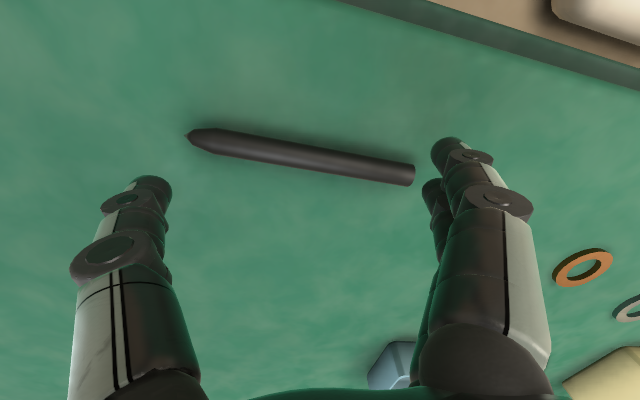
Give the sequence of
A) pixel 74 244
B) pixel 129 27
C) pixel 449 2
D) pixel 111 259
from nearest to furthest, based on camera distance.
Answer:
pixel 111 259
pixel 129 27
pixel 74 244
pixel 449 2

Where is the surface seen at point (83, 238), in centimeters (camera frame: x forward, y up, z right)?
(18.7, -2.9, -18.0)

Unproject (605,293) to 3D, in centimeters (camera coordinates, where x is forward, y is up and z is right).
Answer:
(28.0, -10.7, 32.7)

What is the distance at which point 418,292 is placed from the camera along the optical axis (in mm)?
254

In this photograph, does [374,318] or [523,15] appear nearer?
[374,318]

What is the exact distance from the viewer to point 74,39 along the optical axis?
12.1 centimetres

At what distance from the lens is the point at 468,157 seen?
0.098 m

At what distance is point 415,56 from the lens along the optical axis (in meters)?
0.136

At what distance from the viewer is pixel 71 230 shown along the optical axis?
182 millimetres

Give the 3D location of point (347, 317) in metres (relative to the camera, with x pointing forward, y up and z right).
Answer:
(0.270, -0.129, 0.030)

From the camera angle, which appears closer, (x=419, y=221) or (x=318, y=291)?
(x=419, y=221)

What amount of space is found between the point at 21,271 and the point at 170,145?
0.183m

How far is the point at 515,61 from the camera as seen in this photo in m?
0.142

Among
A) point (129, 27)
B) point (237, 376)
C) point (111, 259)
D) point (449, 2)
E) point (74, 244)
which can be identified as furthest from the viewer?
point (449, 2)

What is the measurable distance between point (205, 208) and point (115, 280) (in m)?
0.122

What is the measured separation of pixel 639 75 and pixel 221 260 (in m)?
0.376

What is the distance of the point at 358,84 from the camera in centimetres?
14.1

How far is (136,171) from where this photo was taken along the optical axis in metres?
0.160

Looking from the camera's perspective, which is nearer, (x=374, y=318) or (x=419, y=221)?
(x=419, y=221)

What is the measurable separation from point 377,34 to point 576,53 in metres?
0.177

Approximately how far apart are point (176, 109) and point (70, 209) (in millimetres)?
114

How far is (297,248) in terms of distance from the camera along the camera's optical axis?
0.208 metres

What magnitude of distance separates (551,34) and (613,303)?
90.8 centimetres
